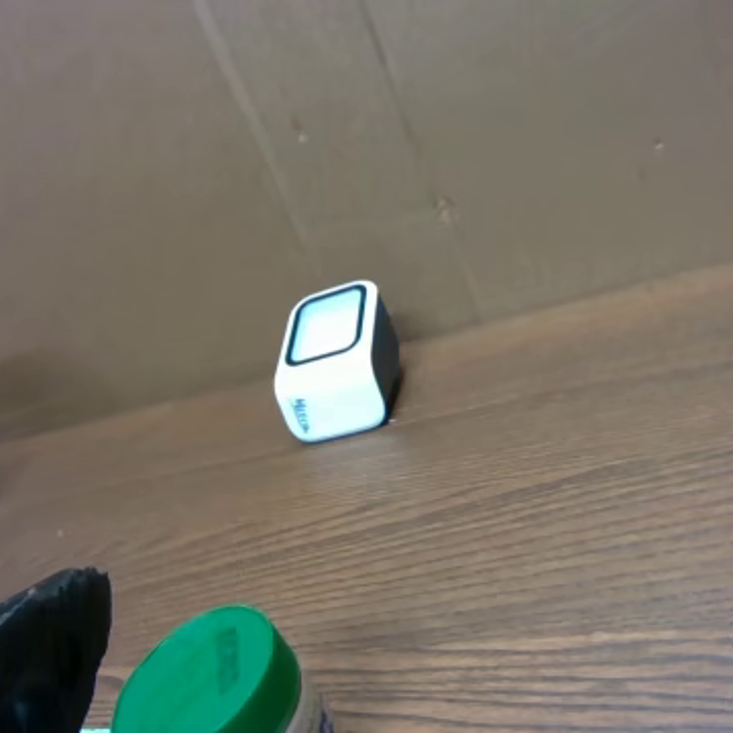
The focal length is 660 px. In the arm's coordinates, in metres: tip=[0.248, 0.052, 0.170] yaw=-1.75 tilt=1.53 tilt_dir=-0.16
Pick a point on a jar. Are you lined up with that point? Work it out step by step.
Jar: at (216, 683)
Going straight down, the gripper lands: below the image
Error right in the image: about -0.119 m
Error up in the image: about 0.089 m
Image right, in the arm's axes = (cos(yaw), sin(yaw)) = (cos(-1.75), sin(-1.75)) = (-0.178, -0.984)
Image up, in the arm's axes = (-sin(yaw), cos(yaw)) = (0.984, -0.178)
Move = error right * image right + error up * image up = -0.119 * (-0.178, -0.984) + 0.089 * (0.984, -0.178) = (0.109, 0.101) m
Target = tip + move = (0.248, 0.052) + (0.109, 0.101) = (0.357, 0.153) m
Length of the move = sqrt(0.109^2 + 0.101^2) = 0.149 m
Lined up (within 0.02 m)? 0.149 >= 0.02, so no
